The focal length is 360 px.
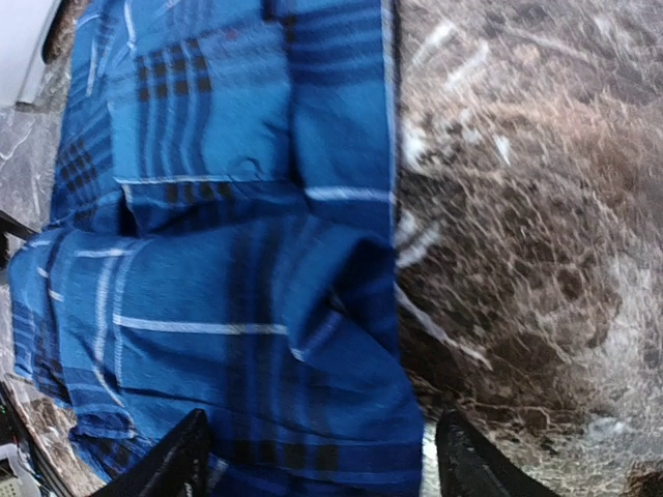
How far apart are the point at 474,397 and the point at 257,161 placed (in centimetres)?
10.7

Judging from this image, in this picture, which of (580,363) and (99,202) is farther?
(99,202)

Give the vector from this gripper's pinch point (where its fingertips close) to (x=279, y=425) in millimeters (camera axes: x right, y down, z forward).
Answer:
(-13, 0, 1)

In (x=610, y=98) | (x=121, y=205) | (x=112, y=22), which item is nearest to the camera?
(x=610, y=98)

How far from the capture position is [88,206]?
179 mm

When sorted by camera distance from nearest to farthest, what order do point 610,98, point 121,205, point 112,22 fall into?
point 610,98 < point 121,205 < point 112,22

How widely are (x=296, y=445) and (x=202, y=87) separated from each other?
122 millimetres

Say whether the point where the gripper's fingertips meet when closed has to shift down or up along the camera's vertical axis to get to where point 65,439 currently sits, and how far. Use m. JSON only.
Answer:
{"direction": "down", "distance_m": 0.145}

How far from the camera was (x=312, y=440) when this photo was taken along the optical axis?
9.3 cm

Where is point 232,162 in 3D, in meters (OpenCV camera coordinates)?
(-0.031, -0.030, 0.116)

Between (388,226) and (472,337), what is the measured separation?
0.04m

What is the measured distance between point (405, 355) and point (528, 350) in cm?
4.2

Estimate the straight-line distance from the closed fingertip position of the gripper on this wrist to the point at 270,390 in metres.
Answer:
0.02

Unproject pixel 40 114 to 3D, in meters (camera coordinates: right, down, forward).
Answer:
(-0.311, -0.149, 0.287)

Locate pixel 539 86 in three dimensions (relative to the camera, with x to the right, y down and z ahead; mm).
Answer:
(71, -53, 93)

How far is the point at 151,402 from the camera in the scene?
0.333 feet

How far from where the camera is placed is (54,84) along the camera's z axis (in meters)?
0.27

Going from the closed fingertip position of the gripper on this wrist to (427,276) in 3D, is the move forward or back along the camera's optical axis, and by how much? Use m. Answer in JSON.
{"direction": "forward", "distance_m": 0.019}

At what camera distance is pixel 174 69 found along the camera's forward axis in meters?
0.11

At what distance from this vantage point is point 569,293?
0.09 metres

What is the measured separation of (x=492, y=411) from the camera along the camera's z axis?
0.10 metres

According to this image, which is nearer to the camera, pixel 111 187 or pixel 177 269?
pixel 177 269

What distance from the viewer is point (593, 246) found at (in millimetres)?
87

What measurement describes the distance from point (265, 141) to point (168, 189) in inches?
1.90

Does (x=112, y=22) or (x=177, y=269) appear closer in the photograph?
(x=177, y=269)

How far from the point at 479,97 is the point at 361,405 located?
10.3 cm

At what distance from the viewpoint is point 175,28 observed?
13.9cm
